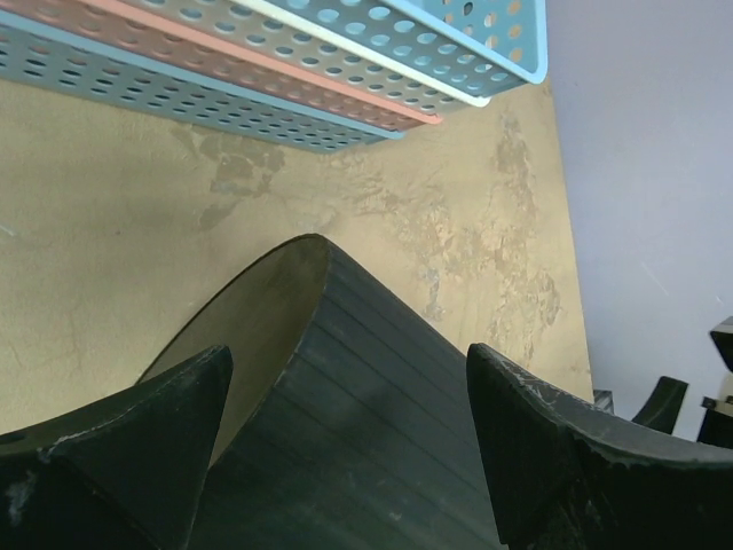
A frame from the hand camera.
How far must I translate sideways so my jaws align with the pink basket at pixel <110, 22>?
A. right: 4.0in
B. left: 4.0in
B. left: 4.0in
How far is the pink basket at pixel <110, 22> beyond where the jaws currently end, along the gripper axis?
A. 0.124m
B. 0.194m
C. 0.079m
A. 0.124m
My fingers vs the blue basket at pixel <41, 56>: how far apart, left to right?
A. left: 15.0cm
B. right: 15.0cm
A. left: 15.0cm
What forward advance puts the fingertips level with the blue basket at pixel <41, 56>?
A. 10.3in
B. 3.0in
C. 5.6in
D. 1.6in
C. 5.6in
